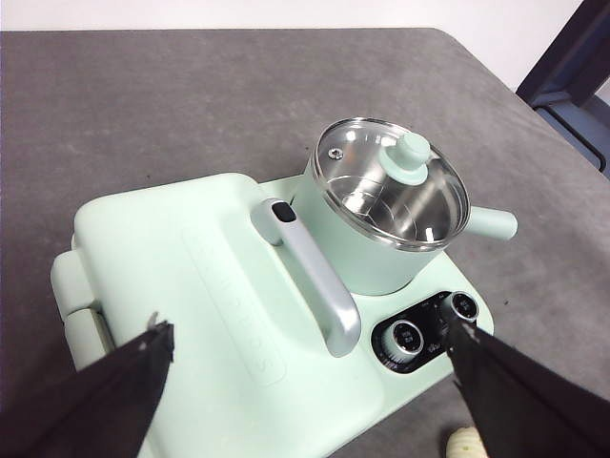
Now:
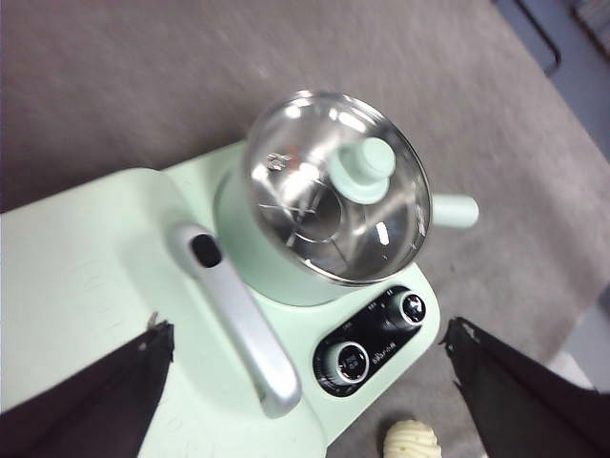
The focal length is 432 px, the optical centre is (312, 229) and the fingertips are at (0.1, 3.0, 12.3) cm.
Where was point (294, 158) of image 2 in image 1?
[351, 178]
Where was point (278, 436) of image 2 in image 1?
[342, 371]
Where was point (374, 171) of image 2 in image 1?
[414, 153]
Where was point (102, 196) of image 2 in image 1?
[206, 187]
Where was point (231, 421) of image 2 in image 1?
[301, 350]
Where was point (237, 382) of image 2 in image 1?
[306, 323]
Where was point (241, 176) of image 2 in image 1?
[310, 167]
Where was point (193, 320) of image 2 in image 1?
[272, 273]
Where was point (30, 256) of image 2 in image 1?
[155, 217]
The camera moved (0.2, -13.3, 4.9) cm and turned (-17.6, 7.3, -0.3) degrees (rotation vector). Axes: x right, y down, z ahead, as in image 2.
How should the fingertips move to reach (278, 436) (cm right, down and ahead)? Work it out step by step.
Match in image 1: (342, 371)
Lens distortion: small
With the camera's turn undone = (342, 371) rotated by (17.6, -7.3, 0.3) degrees = (286, 233)
Shift in y = 233 − 436 = -203 px
Pixels from centre = 233 − 229 = 4 px
Depth = (focal length × move down − pixels from centre × move ahead) / shift = (432 × (-13.3) − 4 × 4.9) / (-203) = (-5745.6 − 19.6) / (-203) = -5765.2 / (-203) = 28.4 cm
Right of the camera = (x − centre x) × depth / focal length = (278 − 312) × 28.4 / 432 = -2.2 cm
Down from the camera = (y − centre y) × depth / focal length = (436 − 229) × 28.4 / 432 = 13.6 cm
From the fingertips = (right, down, depth) − fingertips = (-2.2, 13.6, 28.4) − (0.1, 3.0, 12.3) = (-2.3, 10.6, 16.1) cm
Would the fingertips close on that exact spot? no
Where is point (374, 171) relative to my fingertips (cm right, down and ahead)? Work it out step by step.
Match in image 1: (414, 153)
Lens distortion: small
With the camera's turn undone = (414, 153) rotated by (17.6, -7.3, 0.3) degrees = (366, 7)
Shift in y = 7 − 171 = -164 px
Pixels from centre = 7 − 229 = -222 px
Depth = (focal length × move down − pixels from centre × move ahead) / shift = (432 × (-13.3) − (-222) × 4.9) / (-164) = (-5745.6 − (-1087.8)) / (-164) = -4657.8 / (-164) = 28.4 cm
Right of the camera = (x − centre x) × depth / focal length = (374 − 312) × 28.4 / 432 = 4.1 cm
Down from the camera = (y − centre y) × depth / focal length = (171 − 229) × 28.4 / 432 = -3.8 cm
From the fingertips = (right, down, depth) − fingertips = (4.1, -3.8, 28.4) − (0.1, 3.0, 12.3) = (4.0, -6.8, 16.1) cm
Would the fingertips close on that exact spot? no
